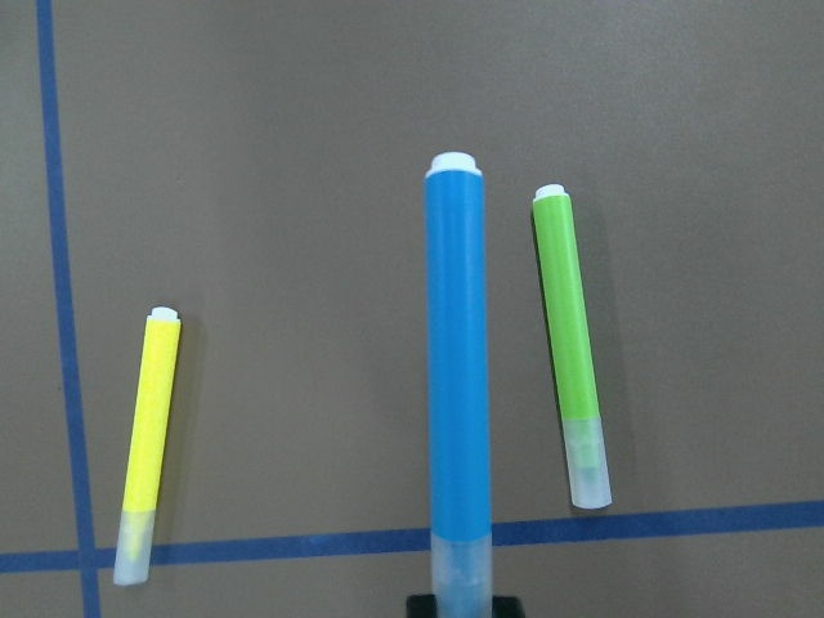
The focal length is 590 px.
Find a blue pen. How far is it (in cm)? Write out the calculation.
Location: (458, 380)
Opposite edges: (428, 385), (486, 384)
Size in the image = sqrt((486 - 428)^2 + (385 - 384)^2) = 58 px
Actual size ≈ 1.4 cm
Distance from the camera = focal length * actual size / size in the image = 590 * 1.4 / 58 = 14.2 cm
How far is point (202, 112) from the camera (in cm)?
30.6
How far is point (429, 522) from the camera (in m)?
0.263
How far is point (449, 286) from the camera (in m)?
0.143
